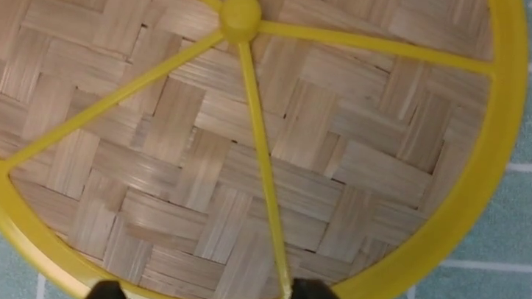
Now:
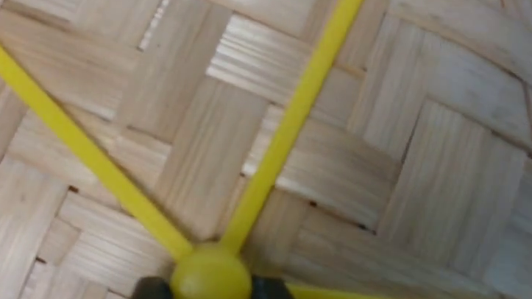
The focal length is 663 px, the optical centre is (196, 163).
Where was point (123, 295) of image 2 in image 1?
moved
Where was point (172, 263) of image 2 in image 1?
moved
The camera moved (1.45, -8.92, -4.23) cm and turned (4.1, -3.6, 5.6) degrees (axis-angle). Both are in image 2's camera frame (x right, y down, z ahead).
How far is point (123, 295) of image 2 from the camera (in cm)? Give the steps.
Match in image 1: it moved, so can't triangulate
Depth by eye: about 12.0 cm
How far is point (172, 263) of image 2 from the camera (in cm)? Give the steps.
Match in image 1: it moved, so can't triangulate
Depth by eye: about 12.0 cm
